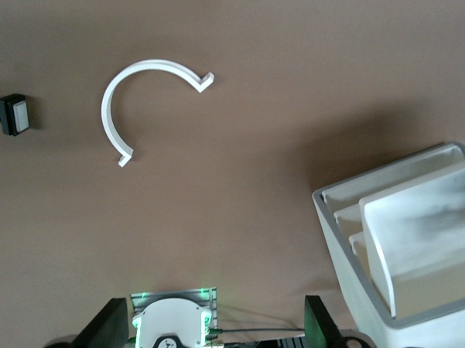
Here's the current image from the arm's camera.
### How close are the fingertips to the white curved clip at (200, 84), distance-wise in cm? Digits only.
32.4

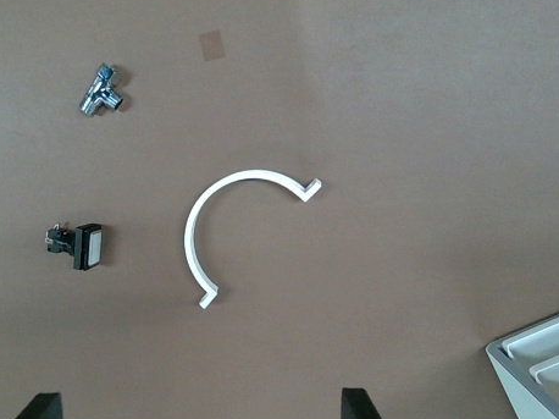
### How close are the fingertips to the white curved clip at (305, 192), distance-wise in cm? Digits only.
38.2

